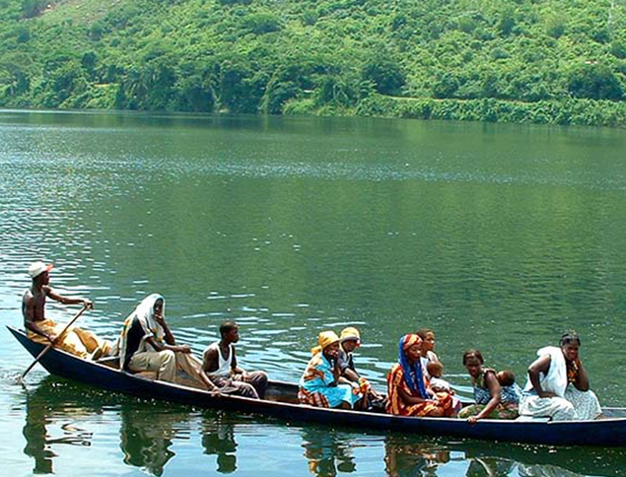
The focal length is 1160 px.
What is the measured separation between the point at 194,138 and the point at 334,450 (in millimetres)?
64056

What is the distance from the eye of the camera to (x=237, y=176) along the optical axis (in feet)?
165

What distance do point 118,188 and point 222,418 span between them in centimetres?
2957

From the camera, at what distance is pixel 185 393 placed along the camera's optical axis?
16.0 meters

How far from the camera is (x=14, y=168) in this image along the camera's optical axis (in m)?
52.5

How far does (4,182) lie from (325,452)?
34145 mm

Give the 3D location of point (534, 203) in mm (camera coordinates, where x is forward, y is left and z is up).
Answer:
(42550, -8171, 1291)

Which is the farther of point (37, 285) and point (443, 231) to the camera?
point (443, 231)

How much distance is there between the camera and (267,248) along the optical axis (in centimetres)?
3102

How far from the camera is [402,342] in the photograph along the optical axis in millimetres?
14925

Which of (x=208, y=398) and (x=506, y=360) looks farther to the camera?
(x=506, y=360)

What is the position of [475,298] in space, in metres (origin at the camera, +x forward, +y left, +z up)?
(25.03, -3.52, -1.29)

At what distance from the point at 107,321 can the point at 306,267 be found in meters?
7.33

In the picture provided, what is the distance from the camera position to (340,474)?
1367cm

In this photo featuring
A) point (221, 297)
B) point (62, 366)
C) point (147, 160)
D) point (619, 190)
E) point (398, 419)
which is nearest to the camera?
point (398, 419)

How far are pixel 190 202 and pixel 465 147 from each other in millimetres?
34358

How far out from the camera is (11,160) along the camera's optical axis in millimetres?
56871

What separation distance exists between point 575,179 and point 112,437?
3974 cm

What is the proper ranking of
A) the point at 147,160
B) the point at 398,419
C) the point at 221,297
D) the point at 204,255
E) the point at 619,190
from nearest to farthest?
1. the point at 398,419
2. the point at 221,297
3. the point at 204,255
4. the point at 619,190
5. the point at 147,160

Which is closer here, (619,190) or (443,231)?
(443,231)

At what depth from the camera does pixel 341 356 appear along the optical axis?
1592cm

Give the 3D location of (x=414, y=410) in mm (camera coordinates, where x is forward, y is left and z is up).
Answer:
(14934, -1310, -2220)

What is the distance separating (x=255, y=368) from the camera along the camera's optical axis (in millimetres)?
19061
